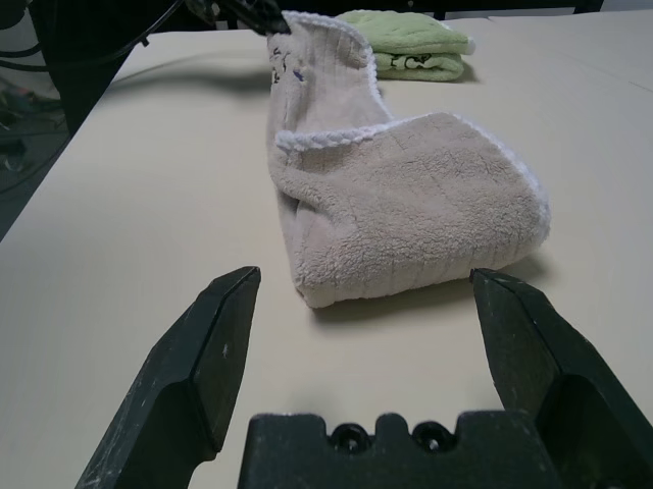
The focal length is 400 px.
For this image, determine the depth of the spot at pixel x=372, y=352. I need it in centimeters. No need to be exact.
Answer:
16
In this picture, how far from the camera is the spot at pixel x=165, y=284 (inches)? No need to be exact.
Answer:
7
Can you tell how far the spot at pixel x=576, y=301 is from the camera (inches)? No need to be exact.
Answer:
8
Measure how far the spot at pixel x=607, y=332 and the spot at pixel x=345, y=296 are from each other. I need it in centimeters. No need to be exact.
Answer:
12
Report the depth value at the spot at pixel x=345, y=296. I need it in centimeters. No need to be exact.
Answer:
17
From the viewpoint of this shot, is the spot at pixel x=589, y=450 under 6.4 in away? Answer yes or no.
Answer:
Yes.
